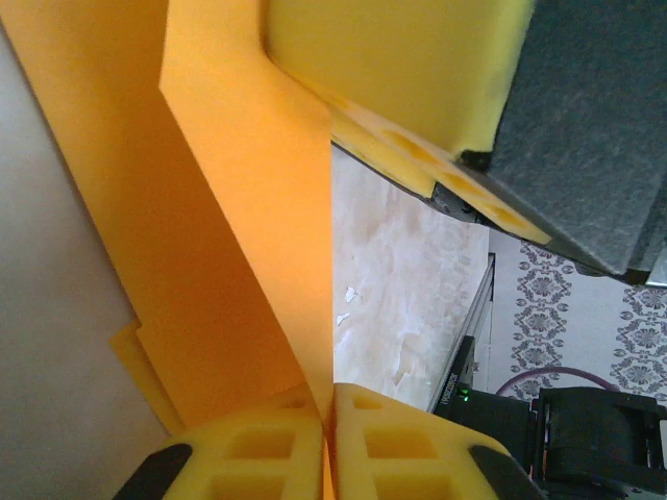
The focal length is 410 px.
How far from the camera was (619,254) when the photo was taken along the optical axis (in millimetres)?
63

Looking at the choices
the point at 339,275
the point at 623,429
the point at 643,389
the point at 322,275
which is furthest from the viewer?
the point at 643,389

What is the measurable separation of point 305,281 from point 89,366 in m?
0.040

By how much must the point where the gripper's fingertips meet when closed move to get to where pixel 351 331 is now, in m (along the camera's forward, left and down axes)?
(0.072, -0.009, -0.003)

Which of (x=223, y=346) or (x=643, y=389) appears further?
(x=643, y=389)

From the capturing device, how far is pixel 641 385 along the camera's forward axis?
57.4cm

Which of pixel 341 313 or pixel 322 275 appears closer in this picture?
pixel 322 275

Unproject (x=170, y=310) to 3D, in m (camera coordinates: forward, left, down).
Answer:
(0.074, 0.028, 0.010)

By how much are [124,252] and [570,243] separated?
0.071 m

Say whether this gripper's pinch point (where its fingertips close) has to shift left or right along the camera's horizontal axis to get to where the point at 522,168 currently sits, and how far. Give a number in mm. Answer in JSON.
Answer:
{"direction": "right", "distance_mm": 25}

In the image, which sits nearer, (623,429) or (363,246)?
(363,246)

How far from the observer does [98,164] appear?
62 millimetres

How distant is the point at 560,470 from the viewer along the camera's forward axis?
27.8 centimetres

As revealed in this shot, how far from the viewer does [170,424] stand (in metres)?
0.084

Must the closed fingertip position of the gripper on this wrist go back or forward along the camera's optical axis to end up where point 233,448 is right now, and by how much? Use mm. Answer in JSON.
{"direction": "back", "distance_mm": 26}

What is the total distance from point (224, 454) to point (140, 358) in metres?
0.027

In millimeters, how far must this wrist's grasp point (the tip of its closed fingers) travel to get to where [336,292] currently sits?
59

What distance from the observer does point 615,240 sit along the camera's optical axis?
0.062m

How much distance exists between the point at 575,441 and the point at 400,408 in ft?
0.930

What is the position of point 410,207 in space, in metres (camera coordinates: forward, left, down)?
(0.219, -0.045, -0.024)

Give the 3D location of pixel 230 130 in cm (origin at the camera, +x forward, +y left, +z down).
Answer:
(6.1, 1.4, -1.8)

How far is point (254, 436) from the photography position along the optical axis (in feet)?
0.237

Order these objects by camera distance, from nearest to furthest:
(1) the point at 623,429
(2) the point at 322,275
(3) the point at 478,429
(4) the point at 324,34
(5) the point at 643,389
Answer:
(4) the point at 324,34 → (2) the point at 322,275 → (1) the point at 623,429 → (3) the point at 478,429 → (5) the point at 643,389

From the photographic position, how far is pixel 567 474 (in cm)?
27.6

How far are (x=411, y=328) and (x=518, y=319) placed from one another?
0.454m

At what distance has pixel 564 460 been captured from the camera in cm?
28.0

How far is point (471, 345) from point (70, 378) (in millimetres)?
404
